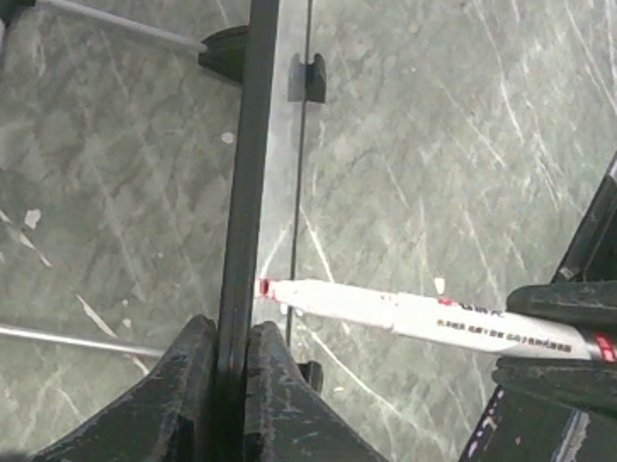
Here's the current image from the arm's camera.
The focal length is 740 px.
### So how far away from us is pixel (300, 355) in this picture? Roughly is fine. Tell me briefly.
37 cm.

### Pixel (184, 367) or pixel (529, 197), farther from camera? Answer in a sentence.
I think pixel (529, 197).

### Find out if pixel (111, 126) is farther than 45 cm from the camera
no

